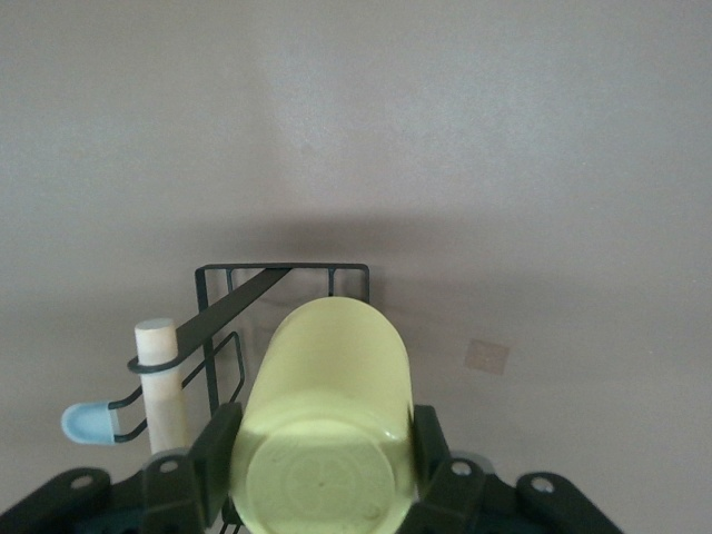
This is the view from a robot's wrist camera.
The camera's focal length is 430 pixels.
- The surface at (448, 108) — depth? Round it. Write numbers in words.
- twenty-nine centimetres
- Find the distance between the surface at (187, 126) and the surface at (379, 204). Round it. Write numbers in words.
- fifteen centimetres
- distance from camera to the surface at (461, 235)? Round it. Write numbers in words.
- thirty-one centimetres
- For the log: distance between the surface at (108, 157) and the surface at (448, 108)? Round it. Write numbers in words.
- twenty-five centimetres
